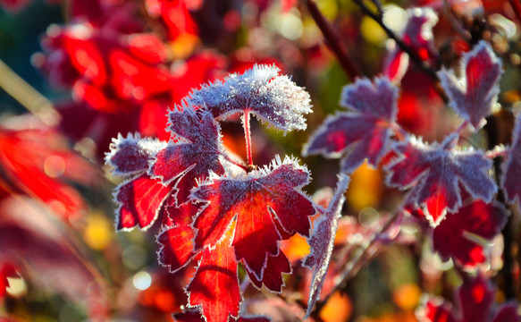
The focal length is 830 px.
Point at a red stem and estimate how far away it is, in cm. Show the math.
Position in the image: (247, 137)
Edge pixels: (245, 110), (250, 166)
Size in pixels = √((250 − 245)² + (166 − 110)²) = 56 px
True size ≈ 1.9 cm
Distance from the camera = focal length × true size / size in pixels = 830 × 1.9 / 56 = 28.2 cm
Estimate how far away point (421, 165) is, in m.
0.299
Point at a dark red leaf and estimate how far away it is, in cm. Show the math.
Position in the image: (255, 210)
Edge pixels: (196, 235), (307, 181)
Size in pixels = √((307 − 196)² + (235 − 181)²) = 123 px
True size ≈ 3.9 cm
Distance from the camera = focal length × true size / size in pixels = 830 × 3.9 / 123 = 26.3 cm
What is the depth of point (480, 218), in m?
0.332
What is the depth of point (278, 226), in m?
0.267
